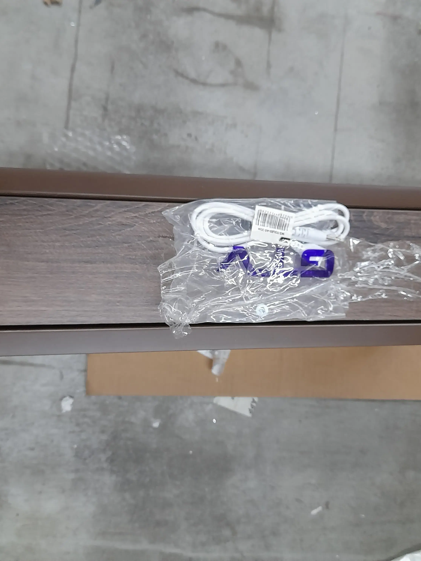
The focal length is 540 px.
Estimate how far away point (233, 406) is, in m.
0.75
